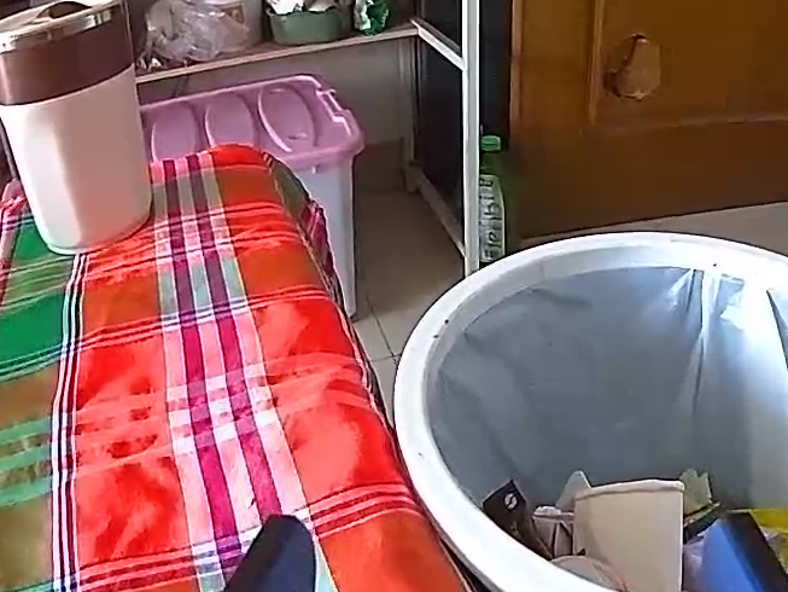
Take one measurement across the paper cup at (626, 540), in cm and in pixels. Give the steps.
True size ~ 4.6 cm
Opposite edges: (576, 540), (682, 542)
Size in pixels = sqrt((682 - 576)**2 + (542 - 540)**2) = 106 px
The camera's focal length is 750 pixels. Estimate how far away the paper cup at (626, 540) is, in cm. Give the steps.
Distance from the camera = focal length * true size / size in pixels = 750 * 4.6 / 106 = 32.5 cm
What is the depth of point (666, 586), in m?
0.293
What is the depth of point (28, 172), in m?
0.342
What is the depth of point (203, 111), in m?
1.094
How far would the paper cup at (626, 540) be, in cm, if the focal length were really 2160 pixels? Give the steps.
Distance from the camera = focal length * true size / size in pixels = 2160 * 4.6 / 106 = 93.7 cm
